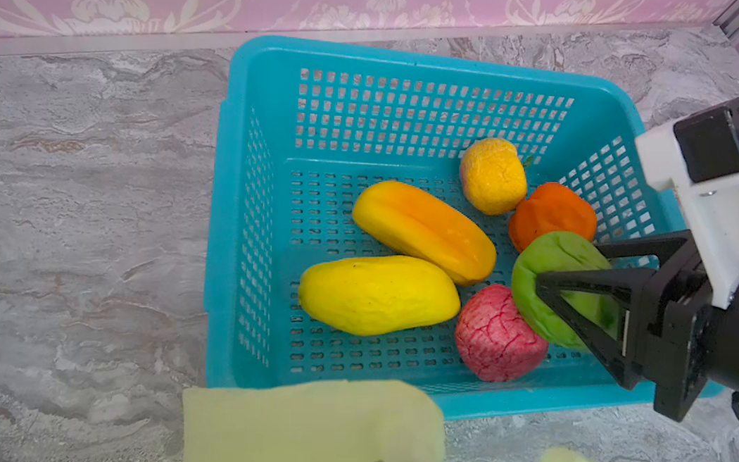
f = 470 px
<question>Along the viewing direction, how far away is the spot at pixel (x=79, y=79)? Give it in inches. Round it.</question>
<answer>around 17 in</answer>
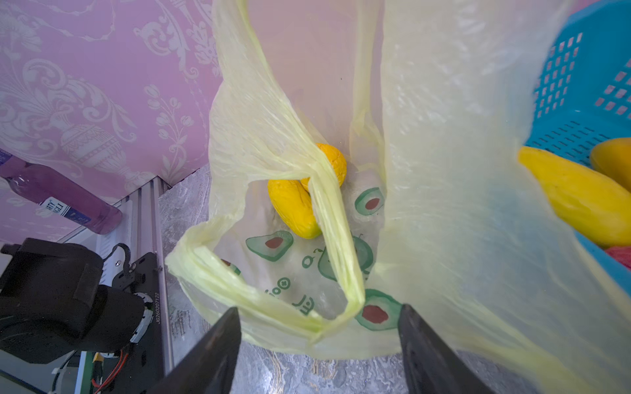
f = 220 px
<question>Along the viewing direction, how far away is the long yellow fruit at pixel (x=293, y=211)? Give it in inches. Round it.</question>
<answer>around 11 in</answer>
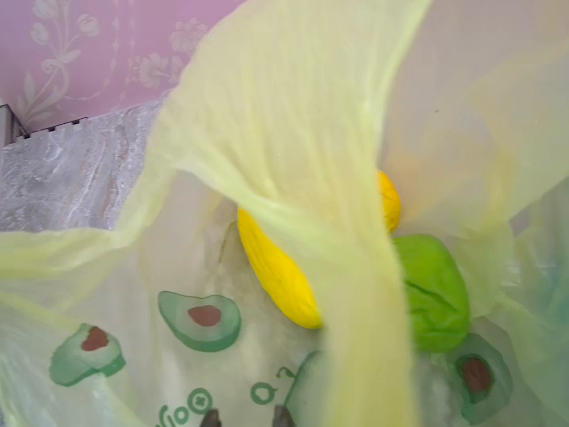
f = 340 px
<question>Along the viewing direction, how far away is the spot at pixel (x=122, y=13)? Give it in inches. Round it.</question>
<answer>around 16 in</answer>
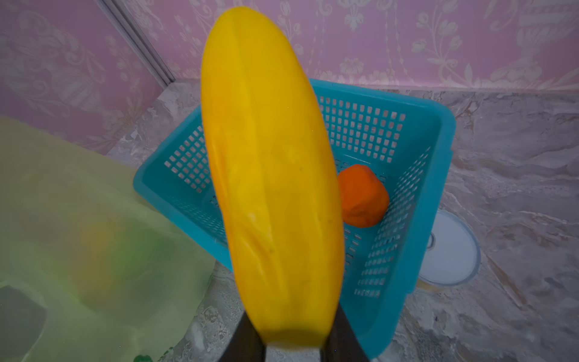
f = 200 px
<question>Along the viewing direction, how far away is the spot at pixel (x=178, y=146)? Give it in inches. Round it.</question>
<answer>around 13 in</answer>
